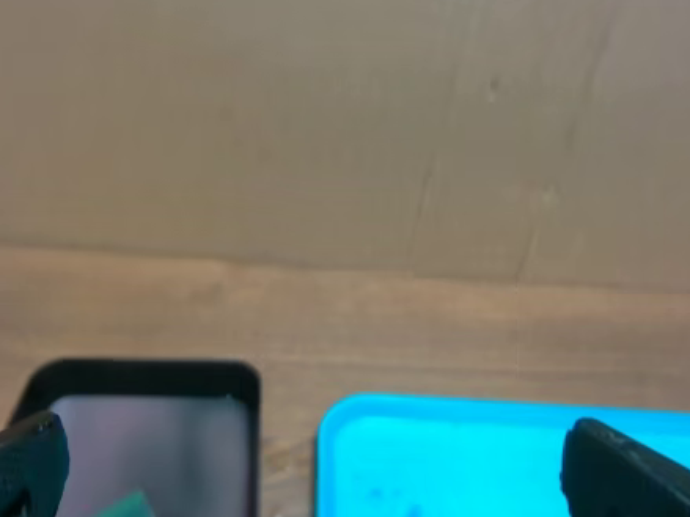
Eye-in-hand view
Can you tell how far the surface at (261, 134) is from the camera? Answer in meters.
0.539 m
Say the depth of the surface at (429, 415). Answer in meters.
0.463 m
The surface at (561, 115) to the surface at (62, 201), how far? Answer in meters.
0.560 m
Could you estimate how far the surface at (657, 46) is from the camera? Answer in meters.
0.520 m
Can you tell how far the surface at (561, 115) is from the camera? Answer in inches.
21.7 in
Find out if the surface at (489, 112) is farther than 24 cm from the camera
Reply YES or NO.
YES
